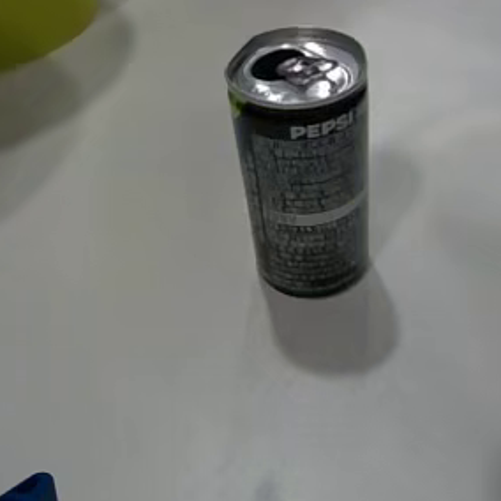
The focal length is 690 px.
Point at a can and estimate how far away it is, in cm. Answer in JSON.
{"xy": [299, 115], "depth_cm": 23.8}
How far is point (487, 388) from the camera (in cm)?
27.8
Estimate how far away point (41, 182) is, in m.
0.38
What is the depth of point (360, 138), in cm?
25.9
